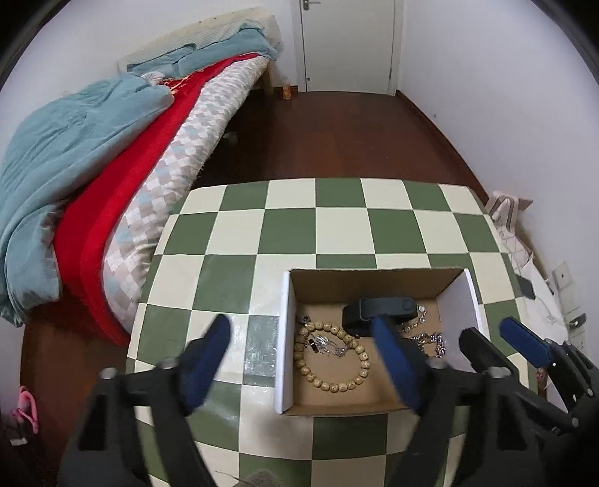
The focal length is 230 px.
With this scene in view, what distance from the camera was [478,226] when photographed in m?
0.296

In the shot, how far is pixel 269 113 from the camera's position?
1.510m

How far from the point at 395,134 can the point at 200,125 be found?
48.39 inches

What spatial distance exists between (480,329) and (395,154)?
48.30 inches

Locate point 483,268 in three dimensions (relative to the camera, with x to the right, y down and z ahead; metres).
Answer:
(0.265, 0.020, 0.256)

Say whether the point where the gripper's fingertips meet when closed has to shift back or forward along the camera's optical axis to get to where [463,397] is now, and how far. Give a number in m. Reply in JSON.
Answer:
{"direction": "back", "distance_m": 0.075}

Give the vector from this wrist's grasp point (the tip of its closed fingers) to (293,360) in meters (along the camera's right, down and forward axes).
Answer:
(-0.008, 0.073, 0.084)

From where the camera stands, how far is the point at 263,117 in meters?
1.463

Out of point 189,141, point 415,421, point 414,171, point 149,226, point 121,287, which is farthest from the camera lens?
point 414,171

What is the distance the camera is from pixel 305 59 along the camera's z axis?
1.467 m

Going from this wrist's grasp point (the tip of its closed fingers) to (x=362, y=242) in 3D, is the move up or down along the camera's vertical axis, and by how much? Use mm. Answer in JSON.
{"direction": "up", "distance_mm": 49}

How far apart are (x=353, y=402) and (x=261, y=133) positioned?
4.913 feet

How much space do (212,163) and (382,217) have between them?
3.795 feet

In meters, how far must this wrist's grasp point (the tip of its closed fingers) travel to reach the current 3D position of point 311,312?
0.118

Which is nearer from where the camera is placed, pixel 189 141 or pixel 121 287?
pixel 121 287

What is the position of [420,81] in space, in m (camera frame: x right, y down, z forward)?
(0.917, -1.324, 1.209)

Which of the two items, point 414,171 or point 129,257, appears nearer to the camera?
point 129,257

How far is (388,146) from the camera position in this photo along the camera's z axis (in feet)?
3.875

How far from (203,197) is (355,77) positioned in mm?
2065

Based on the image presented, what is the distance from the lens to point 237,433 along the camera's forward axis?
17.6 cm

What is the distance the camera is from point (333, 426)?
178mm

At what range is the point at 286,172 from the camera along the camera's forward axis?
3.513 ft

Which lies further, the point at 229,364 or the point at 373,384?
the point at 229,364

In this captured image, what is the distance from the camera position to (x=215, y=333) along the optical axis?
91mm

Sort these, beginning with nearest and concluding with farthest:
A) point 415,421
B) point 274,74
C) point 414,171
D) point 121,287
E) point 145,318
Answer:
point 415,421
point 145,318
point 121,287
point 414,171
point 274,74

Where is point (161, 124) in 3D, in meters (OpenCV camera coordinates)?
(-0.401, -0.373, 0.492)

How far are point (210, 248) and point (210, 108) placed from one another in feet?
1.919
